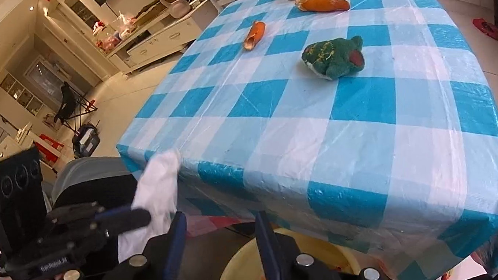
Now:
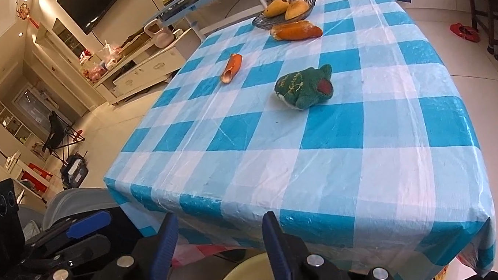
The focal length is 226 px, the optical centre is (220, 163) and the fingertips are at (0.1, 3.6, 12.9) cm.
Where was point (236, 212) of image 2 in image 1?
[260, 182]
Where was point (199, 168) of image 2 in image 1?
[219, 134]
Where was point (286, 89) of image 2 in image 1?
[316, 57]
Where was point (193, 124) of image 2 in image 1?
[213, 90]
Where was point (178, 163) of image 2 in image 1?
[196, 129]
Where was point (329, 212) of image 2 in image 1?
[361, 188]
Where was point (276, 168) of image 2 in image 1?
[304, 137]
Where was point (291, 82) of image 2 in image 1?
[320, 51]
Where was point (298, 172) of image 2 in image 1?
[328, 143]
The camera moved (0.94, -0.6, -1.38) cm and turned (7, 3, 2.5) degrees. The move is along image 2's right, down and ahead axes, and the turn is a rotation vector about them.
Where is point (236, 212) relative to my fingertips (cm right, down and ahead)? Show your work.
Same point in image 1: (260, 182)
Lens distortion: small
With the camera's turn undone = (260, 182) rotated by (-7, -3, -2.5) degrees = (250, 208)
Disparity in x = 250 - 236 = 14 px
Pixels from centre = 250 - 220 = 30 px
Depth = (focal length * move right - pixels from centre * move ahead) / disparity = (226 * 0.94 - 30 * (-1.38)) / 14 = (212.44 - (-41.4)) / 14 = 253.84 / 14 = 18.1 cm
Right of the camera = (x - centre x) * depth / focal length = (236 - 220) * 18.1 / 226 = 1.3 cm
Down from the camera = (y - centre y) * depth / focal length = (212 - 163) * 18.1 / 226 = 3.9 cm
From the fingertips = (right, down, depth) - fingertips = (1.3, 3.9, 18.1) - (0.1, 3.6, 12.9) = (1.2, 0.3, 5.2) cm
Between the fingers? no
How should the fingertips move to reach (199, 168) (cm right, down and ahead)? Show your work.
Same point in image 1: (219, 134)
Lens distortion: small
With the camera's turn undone = (219, 134) rotated by (-7, -3, -2.5) degrees = (207, 162)
Disparity in x = 207 - 199 = 8 px, too small to triangulate
Estimated depth: about 24.2 cm
Right of the camera = (x - centre x) * depth / focal length = (199 - 220) * 24.2 / 226 = -2.2 cm
Down from the camera = (y - centre y) * depth / focal length = (168 - 163) * 24.2 / 226 = 0.5 cm
From the fingertips = (right, down, depth) - fingertips = (-2.2, 0.5, 24.2) - (0.1, 3.6, 12.9) = (-2.3, -3.1, 11.3) cm
Between the fingers? no
